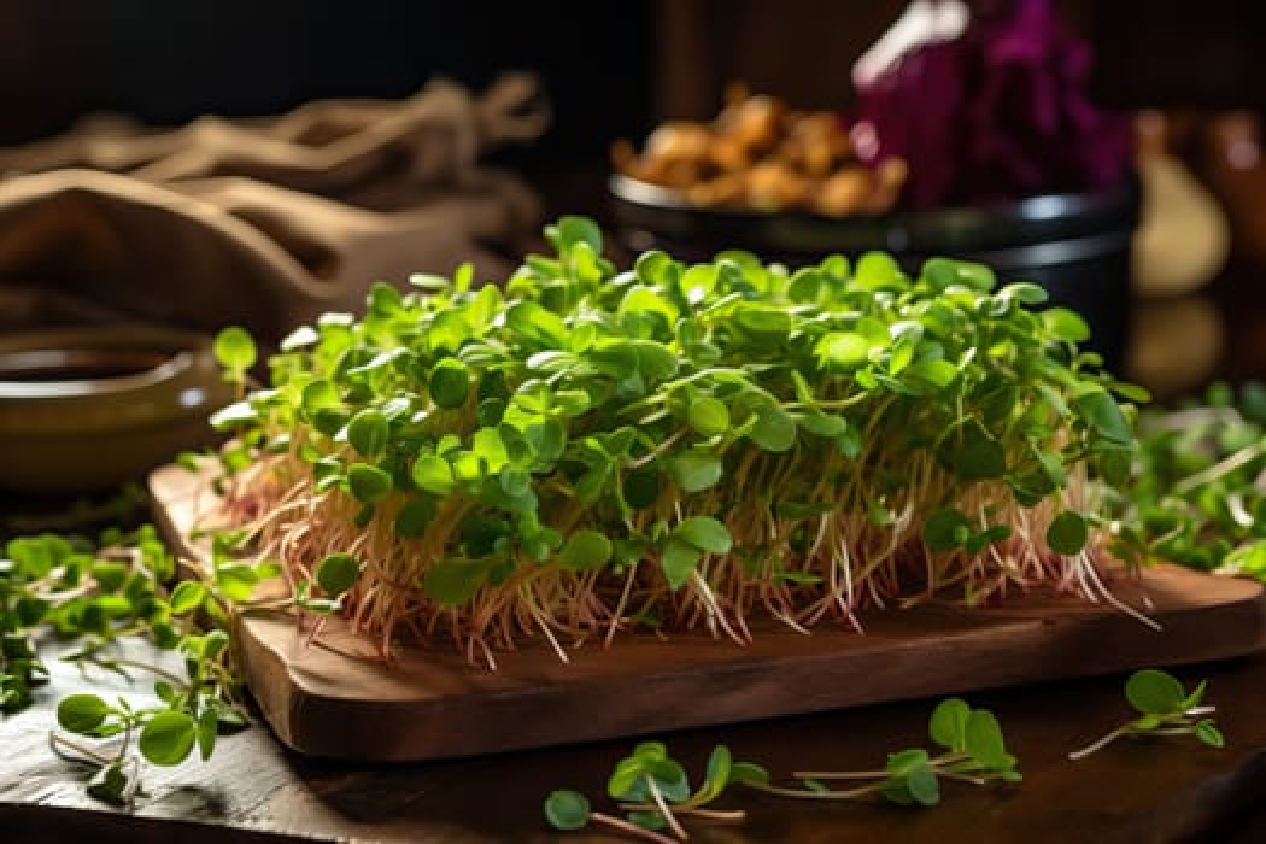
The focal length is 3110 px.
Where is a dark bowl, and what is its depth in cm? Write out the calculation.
Pixel: (975, 232)
Endpoints: (613, 213), (1129, 261)
Span in pixels = sqrt((1129 - 613)**2 + (261 - 213)**2) = 518 px
Physical span ~ 15.5 cm
Distance = focal length * physical span / span in pixels = 3110 * 15.5 / 518 = 93.1 cm
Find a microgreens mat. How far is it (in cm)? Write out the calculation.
Pixel: (671, 449)
Endpoints: (223, 464), (1134, 435)
Span in pixels = sqrt((1134 - 223)**2 + (464 - 435)**2) = 911 px
Physical span ~ 20.0 cm
Distance = focal length * physical span / span in pixels = 3110 * 20.0 / 911 = 68.3 cm
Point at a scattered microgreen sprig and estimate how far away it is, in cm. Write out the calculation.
Pixel: (922, 765)
Endpoints: (753, 787), (1004, 741)
Span in pixels = sqrt((1004 - 753)**2 + (787 - 741)**2) = 255 px
Physical span ~ 5.2 cm
Distance = focal length * physical span / span in pixels = 3110 * 5.2 / 255 = 63.4 cm
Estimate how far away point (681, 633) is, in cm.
67.3
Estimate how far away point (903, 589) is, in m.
0.702
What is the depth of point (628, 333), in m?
0.680
